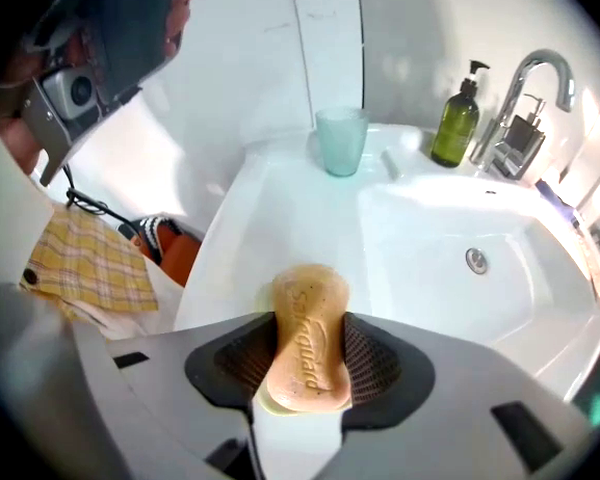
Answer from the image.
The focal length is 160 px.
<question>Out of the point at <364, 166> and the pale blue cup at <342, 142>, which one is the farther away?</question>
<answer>The farther one is the point at <364, 166>.</answer>
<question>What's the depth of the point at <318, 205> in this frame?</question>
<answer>Its depth is about 24.0 centimetres.</answer>
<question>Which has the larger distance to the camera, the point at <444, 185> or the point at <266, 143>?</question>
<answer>The point at <266, 143> sits farther back.</answer>
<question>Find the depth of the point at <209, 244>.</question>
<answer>Around 21.0 centimetres.</answer>
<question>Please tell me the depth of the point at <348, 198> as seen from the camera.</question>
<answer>Looks like 24.1 centimetres.</answer>
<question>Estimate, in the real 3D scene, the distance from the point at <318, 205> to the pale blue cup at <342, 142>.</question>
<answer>They're about 10.8 centimetres apart.</answer>
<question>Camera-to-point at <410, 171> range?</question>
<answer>23.9 centimetres from the camera.</answer>
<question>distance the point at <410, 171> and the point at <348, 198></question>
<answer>Roughly 13.8 centimetres in a straight line.</answer>
